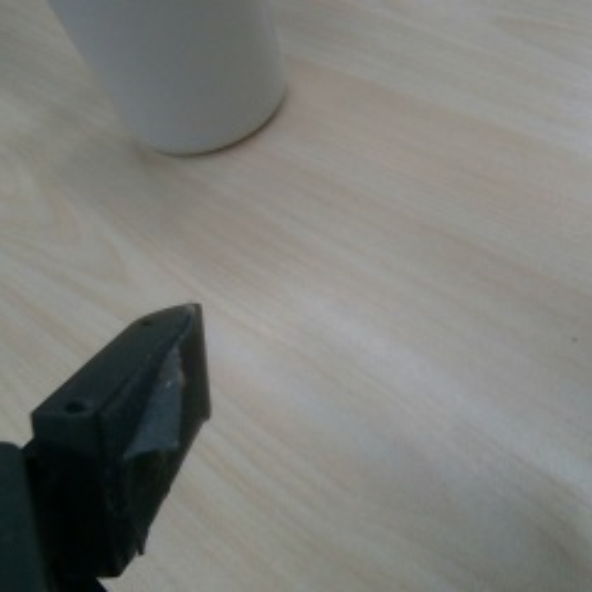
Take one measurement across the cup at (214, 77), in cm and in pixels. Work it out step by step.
Real size: about 6.9 cm
Edges: (94, 77), (282, 77)
Size in pixels = 282 - 94 = 188 px
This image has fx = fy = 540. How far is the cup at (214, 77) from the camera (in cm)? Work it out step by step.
Depth = focal length * real size / size in pixels = 540 * 6.9 / 188 = 19.8 cm
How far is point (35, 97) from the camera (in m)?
0.256
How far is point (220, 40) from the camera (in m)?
0.184
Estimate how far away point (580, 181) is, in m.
0.181
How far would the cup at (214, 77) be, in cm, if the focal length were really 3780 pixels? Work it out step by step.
Depth = focal length * real size / size in pixels = 3780 * 6.9 / 188 = 138.7 cm
